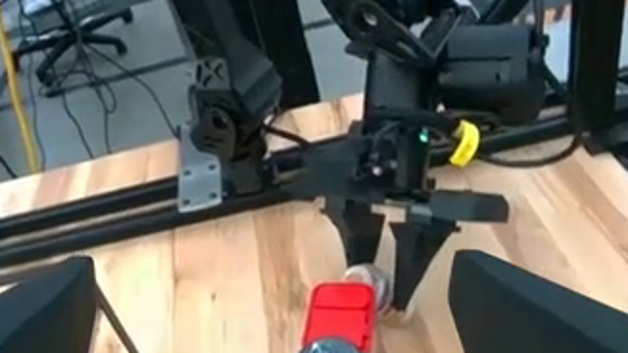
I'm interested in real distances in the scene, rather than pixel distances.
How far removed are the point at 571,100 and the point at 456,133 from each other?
246 millimetres

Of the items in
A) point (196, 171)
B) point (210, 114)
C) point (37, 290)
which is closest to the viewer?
point (37, 290)

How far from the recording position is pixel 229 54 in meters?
0.575

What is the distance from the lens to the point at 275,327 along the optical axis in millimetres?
558

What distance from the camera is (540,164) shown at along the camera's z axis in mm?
665

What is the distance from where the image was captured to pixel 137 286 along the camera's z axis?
627 mm

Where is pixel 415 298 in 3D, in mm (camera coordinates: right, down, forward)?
(86, 106, 560)

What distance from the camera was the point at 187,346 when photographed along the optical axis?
557 mm

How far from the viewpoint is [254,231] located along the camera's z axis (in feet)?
2.179

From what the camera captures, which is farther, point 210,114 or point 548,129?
point 548,129

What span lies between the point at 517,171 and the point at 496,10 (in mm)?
165

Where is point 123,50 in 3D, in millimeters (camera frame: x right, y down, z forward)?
(-902, -595, 2845)

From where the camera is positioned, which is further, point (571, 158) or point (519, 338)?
point (571, 158)

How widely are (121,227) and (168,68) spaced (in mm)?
2078

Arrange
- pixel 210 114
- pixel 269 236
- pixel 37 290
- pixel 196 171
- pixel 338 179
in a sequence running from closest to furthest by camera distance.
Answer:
1. pixel 37 290
2. pixel 338 179
3. pixel 210 114
4. pixel 269 236
5. pixel 196 171

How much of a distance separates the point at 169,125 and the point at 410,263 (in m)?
1.897

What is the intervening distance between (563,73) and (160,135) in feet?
5.473

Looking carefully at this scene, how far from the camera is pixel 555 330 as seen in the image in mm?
83

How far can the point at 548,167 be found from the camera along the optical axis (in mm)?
664

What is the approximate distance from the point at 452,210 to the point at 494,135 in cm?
26.6

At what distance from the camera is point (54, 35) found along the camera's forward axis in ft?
9.379

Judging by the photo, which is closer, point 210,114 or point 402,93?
point 402,93

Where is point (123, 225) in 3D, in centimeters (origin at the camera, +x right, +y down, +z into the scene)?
(-21.7, 5.6, 68.4)
